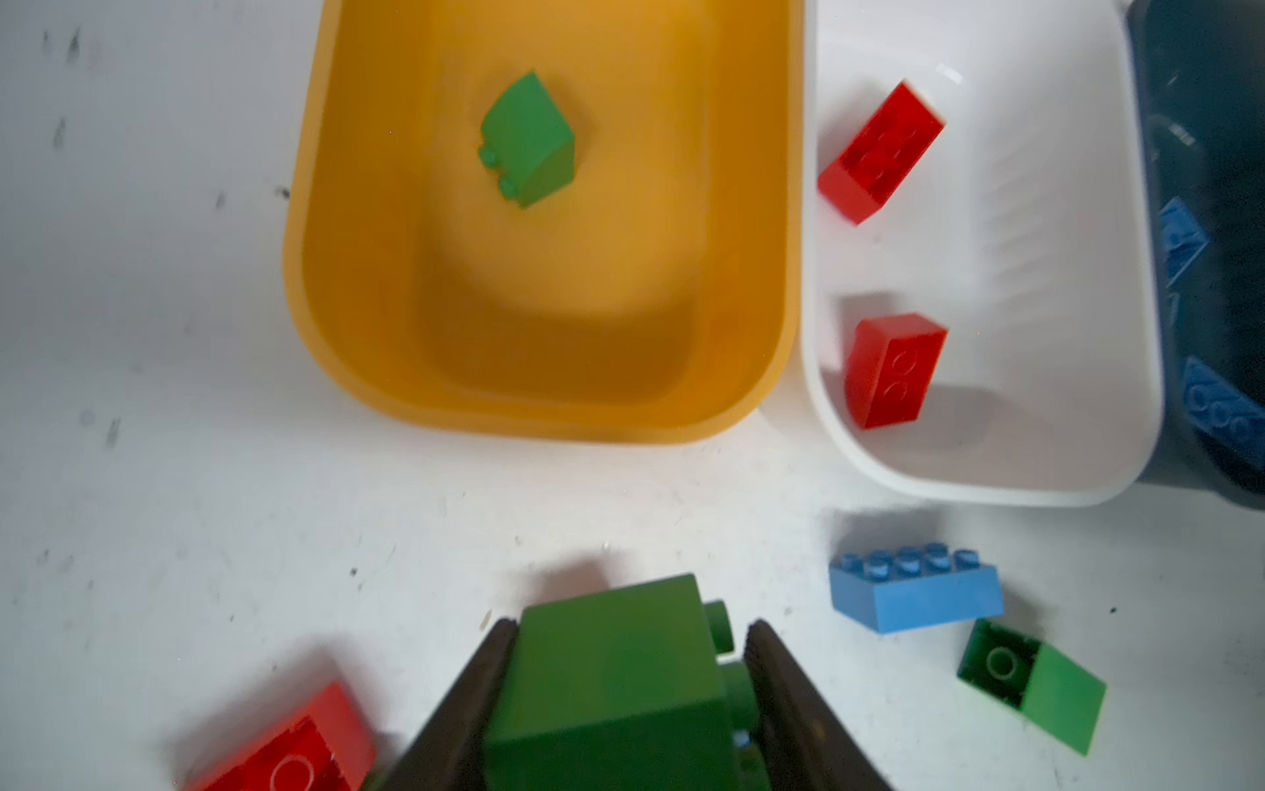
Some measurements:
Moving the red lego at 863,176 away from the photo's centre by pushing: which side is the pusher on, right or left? Left.
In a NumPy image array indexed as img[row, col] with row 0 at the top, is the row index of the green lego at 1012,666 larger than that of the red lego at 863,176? Yes.
